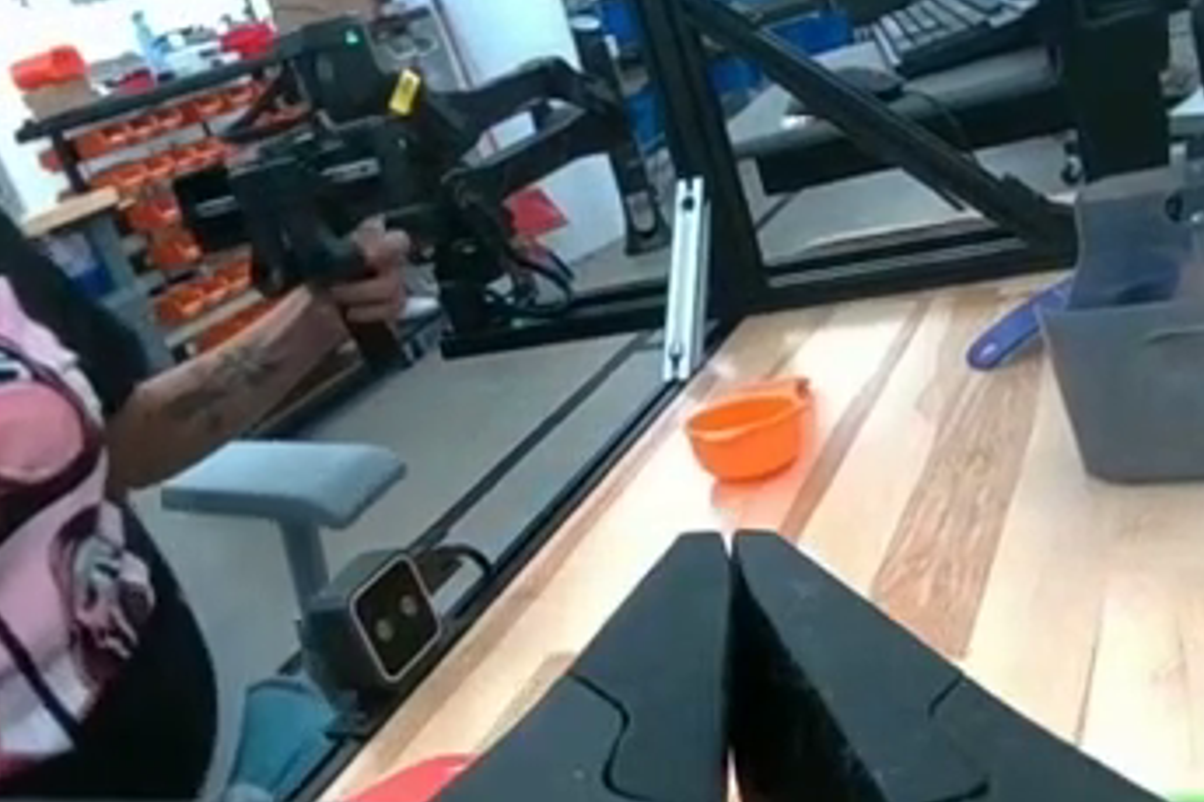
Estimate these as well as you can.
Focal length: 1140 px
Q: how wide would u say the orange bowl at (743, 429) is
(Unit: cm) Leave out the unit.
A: 6.1
